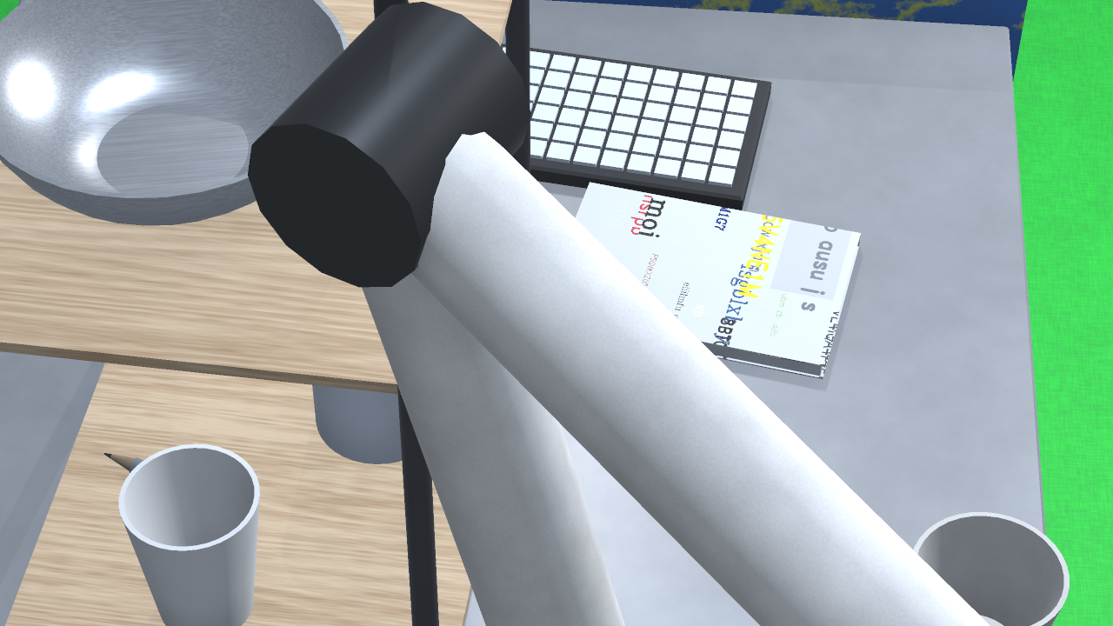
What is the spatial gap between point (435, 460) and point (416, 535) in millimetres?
195

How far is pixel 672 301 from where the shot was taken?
5.143 ft

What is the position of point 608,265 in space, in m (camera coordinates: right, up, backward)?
(0.019, 0.017, -0.879)

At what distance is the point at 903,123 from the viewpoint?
5.623 ft

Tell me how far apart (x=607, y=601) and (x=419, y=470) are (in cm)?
13.6

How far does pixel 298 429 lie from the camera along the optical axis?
4.902 ft

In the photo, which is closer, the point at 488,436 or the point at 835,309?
the point at 488,436

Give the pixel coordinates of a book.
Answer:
(732,273)

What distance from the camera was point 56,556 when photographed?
1.422 m

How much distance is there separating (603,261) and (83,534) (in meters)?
0.649

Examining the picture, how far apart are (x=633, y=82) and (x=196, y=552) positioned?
0.570 metres

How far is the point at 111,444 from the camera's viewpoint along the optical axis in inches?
58.45

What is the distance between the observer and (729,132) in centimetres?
168.0

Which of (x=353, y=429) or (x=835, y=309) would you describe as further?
(x=835, y=309)

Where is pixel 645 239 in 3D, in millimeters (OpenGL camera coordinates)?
(60, 49, -1609)

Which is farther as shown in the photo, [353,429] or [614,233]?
[614,233]

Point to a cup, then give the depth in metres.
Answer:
(193, 515), 1.386 metres

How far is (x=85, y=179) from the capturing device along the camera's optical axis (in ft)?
3.930

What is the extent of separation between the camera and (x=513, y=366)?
0.882 meters
